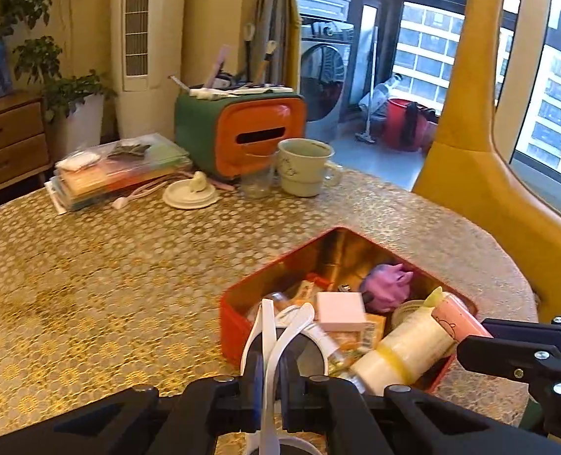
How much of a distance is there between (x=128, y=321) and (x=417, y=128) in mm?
2556

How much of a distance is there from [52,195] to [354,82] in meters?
2.43

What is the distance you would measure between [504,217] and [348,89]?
6.283 feet

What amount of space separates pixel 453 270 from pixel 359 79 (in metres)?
2.43

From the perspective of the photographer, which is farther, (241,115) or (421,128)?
(421,128)

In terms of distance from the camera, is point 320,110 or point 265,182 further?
point 320,110

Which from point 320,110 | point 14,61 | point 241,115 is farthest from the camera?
point 320,110

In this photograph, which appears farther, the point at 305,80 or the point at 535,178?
the point at 535,178

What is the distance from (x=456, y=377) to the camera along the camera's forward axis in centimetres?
32.0

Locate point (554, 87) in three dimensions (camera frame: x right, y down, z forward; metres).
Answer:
(2.005, -1.105, 2.016)

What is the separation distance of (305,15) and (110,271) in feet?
6.02

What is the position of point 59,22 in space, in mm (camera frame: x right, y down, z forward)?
(-975, -971, 1267)

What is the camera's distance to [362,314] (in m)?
0.32

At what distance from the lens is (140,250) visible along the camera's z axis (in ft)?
1.46

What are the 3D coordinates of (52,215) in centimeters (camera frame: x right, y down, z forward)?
(-35.1, -2.8, 49.5)

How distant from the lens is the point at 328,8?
73.64 inches

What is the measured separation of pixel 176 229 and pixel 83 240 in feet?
0.43

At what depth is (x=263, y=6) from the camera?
134.4cm

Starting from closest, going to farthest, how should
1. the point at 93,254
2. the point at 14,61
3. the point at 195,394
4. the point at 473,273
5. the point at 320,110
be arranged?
the point at 195,394 → the point at 93,254 → the point at 473,273 → the point at 14,61 → the point at 320,110

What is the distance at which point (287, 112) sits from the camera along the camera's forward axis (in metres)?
0.61

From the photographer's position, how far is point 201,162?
1.920ft

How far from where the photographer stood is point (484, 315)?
0.40m

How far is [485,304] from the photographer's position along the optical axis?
41.9 cm
